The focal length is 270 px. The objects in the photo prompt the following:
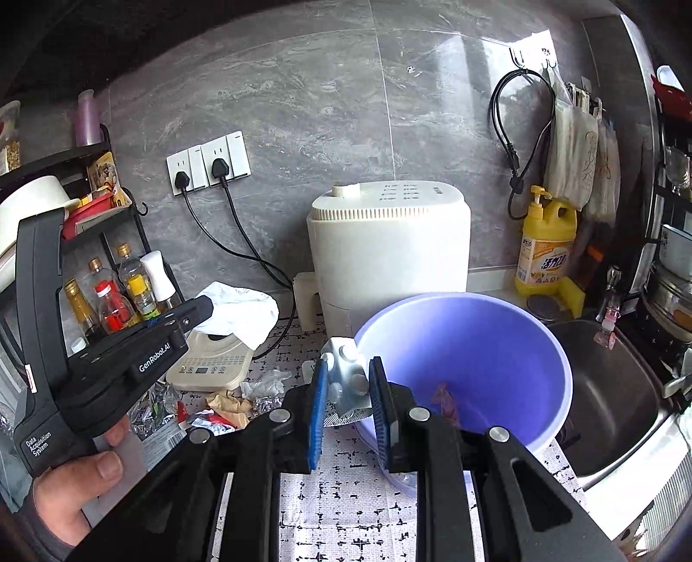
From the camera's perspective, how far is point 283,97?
14.08 inches

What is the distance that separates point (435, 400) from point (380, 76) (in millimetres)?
518

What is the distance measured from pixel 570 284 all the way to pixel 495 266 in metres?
0.191

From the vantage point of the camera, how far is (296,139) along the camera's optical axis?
1.317 ft

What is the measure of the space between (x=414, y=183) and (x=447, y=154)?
0.129m

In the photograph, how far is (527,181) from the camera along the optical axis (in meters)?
0.410

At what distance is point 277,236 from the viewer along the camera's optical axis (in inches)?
19.58

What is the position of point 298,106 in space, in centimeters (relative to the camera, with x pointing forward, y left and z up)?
(36.9, 8.2, 32.8)

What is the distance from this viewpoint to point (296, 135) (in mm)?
398

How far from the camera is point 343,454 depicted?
291 millimetres

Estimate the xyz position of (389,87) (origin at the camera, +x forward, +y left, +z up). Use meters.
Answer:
(0.350, -0.077, 0.363)

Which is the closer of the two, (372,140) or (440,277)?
(440,277)

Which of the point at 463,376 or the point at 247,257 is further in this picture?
the point at 247,257

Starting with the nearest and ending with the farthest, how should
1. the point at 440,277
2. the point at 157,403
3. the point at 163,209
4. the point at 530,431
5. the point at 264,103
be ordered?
the point at 530,431, the point at 440,277, the point at 157,403, the point at 264,103, the point at 163,209

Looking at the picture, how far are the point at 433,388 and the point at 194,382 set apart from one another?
1.229ft

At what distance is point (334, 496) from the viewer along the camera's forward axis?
0.242 m

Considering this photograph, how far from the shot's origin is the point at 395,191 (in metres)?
0.326
